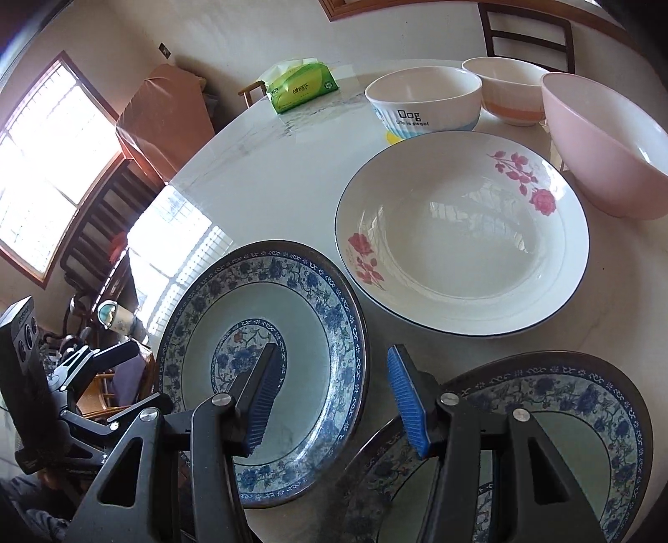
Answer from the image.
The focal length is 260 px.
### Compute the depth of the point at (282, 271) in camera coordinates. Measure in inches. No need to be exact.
Looks like 7 inches.

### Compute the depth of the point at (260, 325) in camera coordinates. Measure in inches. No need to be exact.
Looks like 7 inches.

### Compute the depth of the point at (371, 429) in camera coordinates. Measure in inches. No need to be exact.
Looks like 5 inches.

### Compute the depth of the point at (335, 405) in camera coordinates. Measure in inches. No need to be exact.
Looks like 5 inches.

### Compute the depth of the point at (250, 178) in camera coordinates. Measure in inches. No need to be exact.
Looks like 12 inches.

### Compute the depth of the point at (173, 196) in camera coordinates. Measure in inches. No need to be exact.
Looks like 18 inches.

